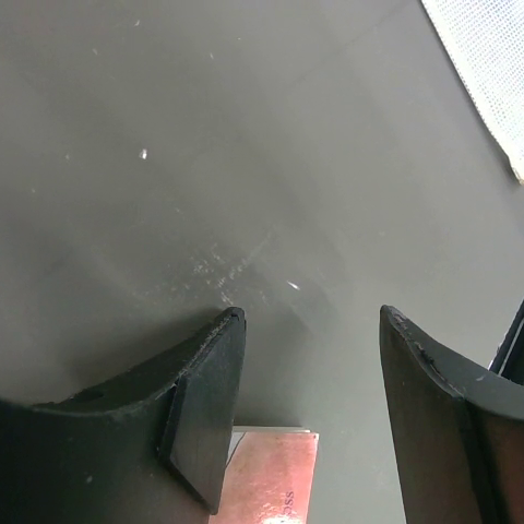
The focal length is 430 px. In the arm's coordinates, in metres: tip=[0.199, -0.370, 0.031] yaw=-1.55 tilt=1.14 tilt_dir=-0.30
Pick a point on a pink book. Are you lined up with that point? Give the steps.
Pink book: at (269, 477)
Where the gripper would land if lowered vertically: (282, 319)
Error right in the picture ≈ -0.008 m
Error up in the picture ≈ -0.054 m
Picture right, in the arm's axes = (cos(yaw), sin(yaw)) = (cos(-1.55), sin(-1.55)) = (0.021, -1.000)
Picture up, in the arm's axes = (-sin(yaw), cos(yaw)) = (1.000, 0.021)
Move = error right × picture right + error up × picture up = -0.008 × (0.021, -1.000) + (-0.054) × (1.000, 0.021) = (-0.054, 0.007) m
New position = tip + move = (0.199, -0.370) + (-0.054, 0.007) = (0.145, -0.363) m
Length of the move = √((-0.054)² + 0.007²) = 0.054 m
Lined up (within 0.02 m)? 0.054 ≥ 0.02, so no
